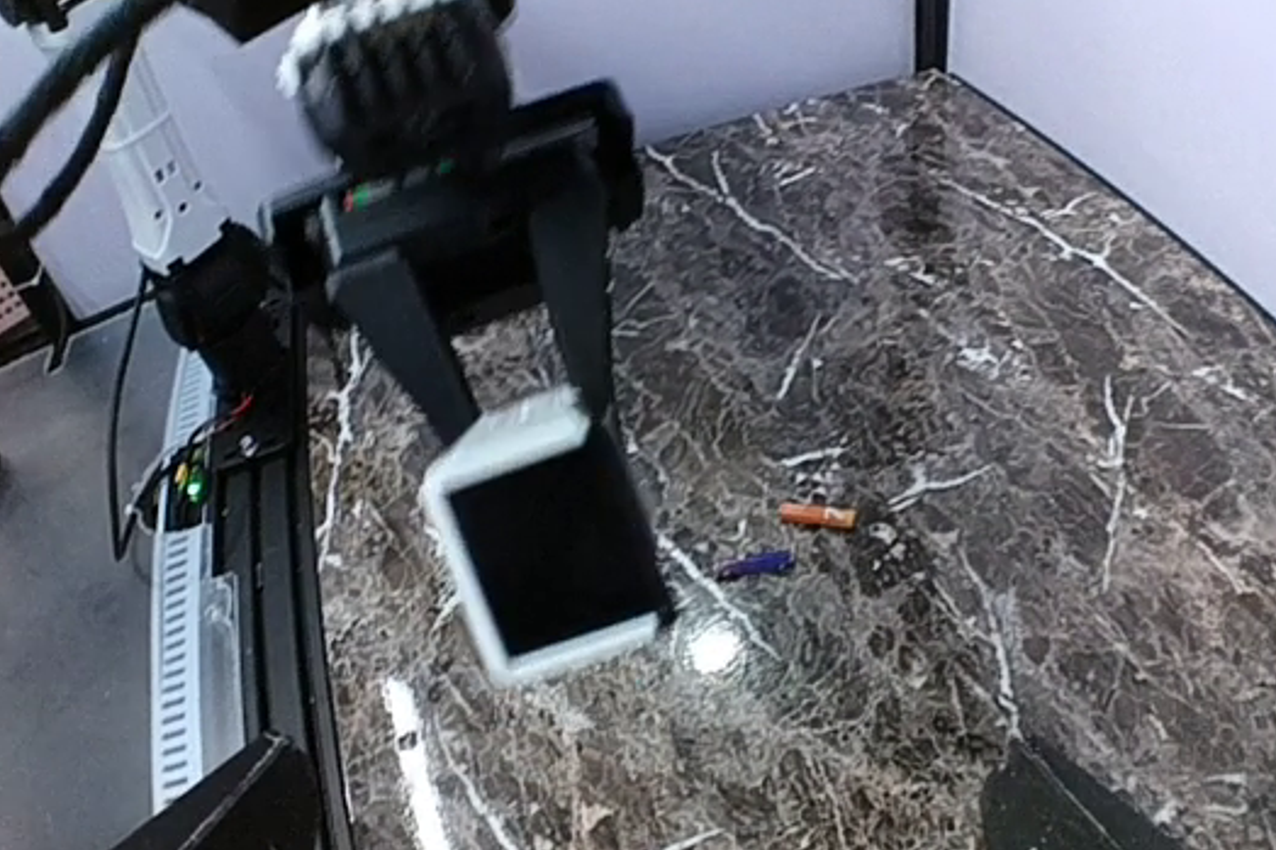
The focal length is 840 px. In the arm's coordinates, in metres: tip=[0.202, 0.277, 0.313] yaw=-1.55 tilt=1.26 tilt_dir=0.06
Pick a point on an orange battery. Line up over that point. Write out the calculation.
Orange battery: at (802, 515)
Where the gripper would land: below the picture
Error right in the picture: about 0.049 m
Error up in the picture: about 0.251 m
Picture right, in the arm's axes = (cos(yaw), sin(yaw)) = (cos(-1.55), sin(-1.55)) = (0.021, -1.000)
Picture up, in the arm's axes = (-sin(yaw), cos(yaw)) = (1.000, 0.021)
Move = error right * picture right + error up * picture up = 0.049 * (0.021, -1.000) + 0.251 * (1.000, 0.021) = (0.252, -0.044) m
New position = tip + move = (0.202, 0.277) + (0.252, -0.044) = (0.454, 0.233) m
Length of the move = sqrt(0.252^2 + (-0.044)^2) = 0.256 m
Lined up before the move (within 0.02 m)? 0.256 >= 0.02, so no
